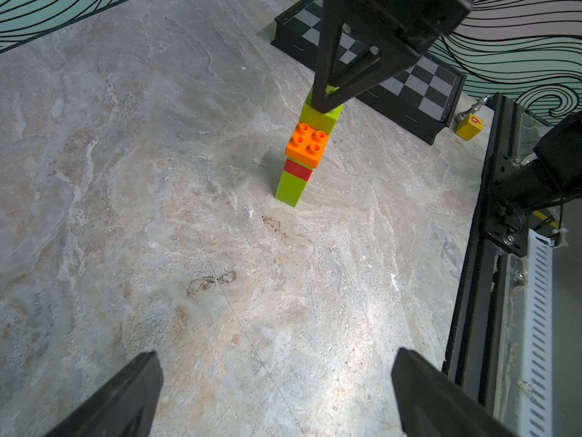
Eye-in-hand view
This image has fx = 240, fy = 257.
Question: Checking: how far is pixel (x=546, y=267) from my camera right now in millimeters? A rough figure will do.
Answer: Approximately 397 millimetres

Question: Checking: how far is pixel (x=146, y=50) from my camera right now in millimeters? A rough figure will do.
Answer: Approximately 395 millimetres

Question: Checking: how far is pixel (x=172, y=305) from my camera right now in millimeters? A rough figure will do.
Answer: Approximately 249 millimetres

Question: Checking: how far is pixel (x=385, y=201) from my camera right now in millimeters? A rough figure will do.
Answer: Approximately 379 millimetres

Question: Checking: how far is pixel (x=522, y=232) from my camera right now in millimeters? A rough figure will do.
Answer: Approximately 409 millimetres

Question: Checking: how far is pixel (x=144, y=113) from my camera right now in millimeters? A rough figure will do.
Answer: Approximately 342 millimetres

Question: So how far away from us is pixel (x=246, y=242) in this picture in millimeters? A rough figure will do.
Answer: Approximately 298 millimetres

